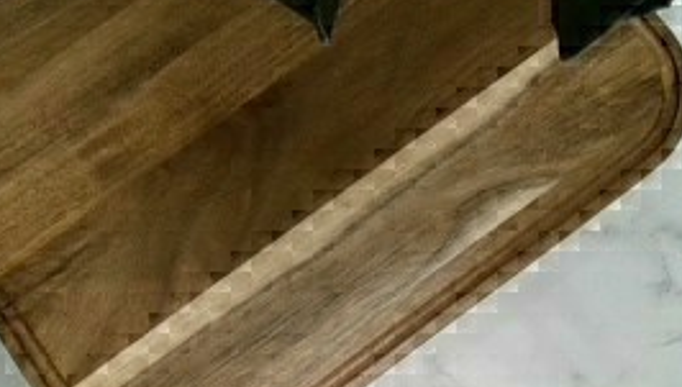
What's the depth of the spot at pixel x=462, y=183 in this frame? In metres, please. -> 0.430 meters
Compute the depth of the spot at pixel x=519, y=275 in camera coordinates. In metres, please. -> 0.439 meters
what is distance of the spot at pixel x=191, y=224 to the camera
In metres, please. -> 0.424 meters
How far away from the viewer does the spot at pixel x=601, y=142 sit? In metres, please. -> 0.437 meters
